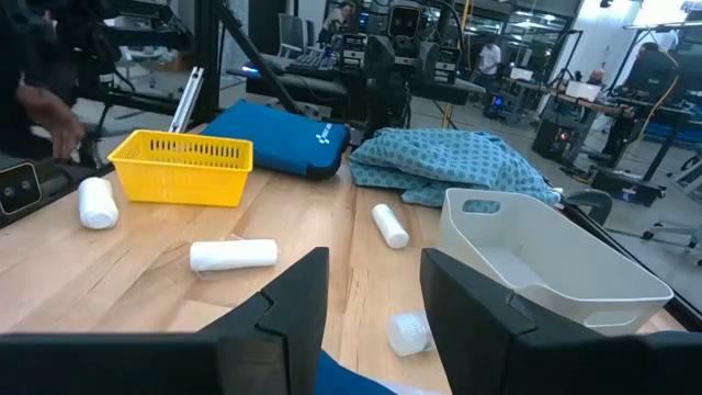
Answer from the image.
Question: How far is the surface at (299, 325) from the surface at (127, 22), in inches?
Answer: 34.2 in

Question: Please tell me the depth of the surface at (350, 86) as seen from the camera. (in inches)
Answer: 41.3 in

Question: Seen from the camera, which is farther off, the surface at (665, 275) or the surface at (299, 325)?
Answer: the surface at (665, 275)

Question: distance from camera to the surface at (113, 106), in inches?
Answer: 29.6 in

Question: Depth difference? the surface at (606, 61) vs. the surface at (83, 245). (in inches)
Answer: 152.9 in

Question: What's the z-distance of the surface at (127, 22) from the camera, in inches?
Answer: 28.0 in

